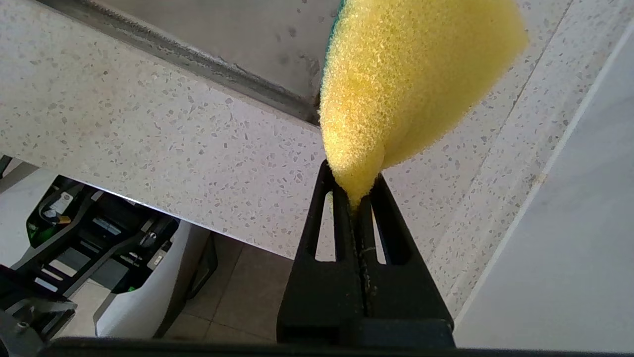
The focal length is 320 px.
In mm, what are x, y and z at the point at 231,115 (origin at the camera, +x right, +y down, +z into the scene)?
(-62, -46, 231)

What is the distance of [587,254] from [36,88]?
0.36 meters

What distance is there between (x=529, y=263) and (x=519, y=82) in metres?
0.13

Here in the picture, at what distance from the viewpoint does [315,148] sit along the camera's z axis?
0.24 m

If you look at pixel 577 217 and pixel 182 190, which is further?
pixel 182 190

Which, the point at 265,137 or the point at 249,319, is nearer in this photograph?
the point at 265,137

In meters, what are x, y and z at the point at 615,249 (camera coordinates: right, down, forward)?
(0.155, 0.037, 0.166)

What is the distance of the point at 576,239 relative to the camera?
0.605 ft

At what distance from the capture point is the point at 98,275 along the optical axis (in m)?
0.98

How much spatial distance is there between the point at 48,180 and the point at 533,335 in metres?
1.08

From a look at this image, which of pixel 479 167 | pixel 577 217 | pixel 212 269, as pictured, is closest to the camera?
pixel 577 217

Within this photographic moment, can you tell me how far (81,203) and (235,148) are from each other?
2.917ft

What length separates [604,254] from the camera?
17.0cm

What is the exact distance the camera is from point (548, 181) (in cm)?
20.9

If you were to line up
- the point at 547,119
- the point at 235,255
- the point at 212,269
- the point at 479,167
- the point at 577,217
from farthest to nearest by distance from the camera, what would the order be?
the point at 235,255, the point at 212,269, the point at 479,167, the point at 547,119, the point at 577,217

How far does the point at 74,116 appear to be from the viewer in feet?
0.72

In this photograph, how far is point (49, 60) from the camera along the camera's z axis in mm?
211

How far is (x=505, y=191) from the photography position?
22.3 cm

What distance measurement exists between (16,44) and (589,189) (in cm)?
36.6

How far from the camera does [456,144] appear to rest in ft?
0.82

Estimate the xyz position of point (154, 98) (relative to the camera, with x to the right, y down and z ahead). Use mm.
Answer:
(-114, -56, 223)

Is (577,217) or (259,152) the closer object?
(577,217)

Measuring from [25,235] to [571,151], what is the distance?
3.761ft
